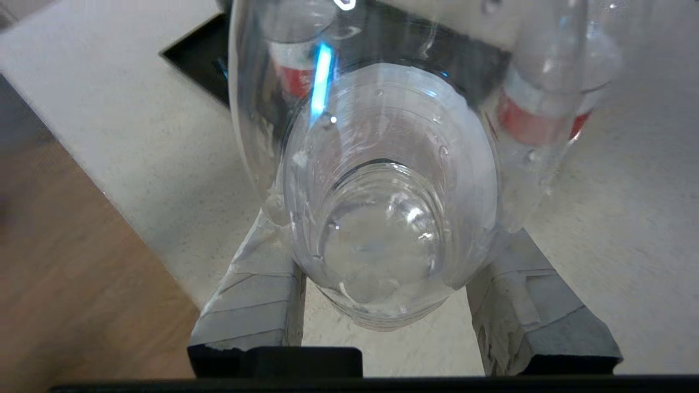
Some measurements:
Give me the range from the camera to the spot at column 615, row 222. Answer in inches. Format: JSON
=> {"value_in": 10.1}
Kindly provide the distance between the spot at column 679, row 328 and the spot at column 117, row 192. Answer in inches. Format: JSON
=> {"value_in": 16.8}
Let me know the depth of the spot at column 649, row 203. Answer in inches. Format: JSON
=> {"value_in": 10.3}
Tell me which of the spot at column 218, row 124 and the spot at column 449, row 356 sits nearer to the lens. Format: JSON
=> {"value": "spot at column 449, row 356"}
